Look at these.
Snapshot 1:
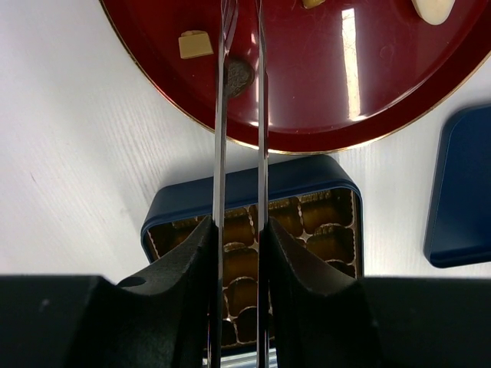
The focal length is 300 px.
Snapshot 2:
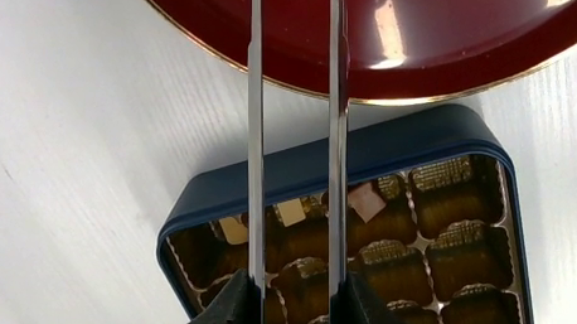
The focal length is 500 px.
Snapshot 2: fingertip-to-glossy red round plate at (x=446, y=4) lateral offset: 0.071 m right
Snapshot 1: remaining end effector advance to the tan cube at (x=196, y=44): 0.131 m
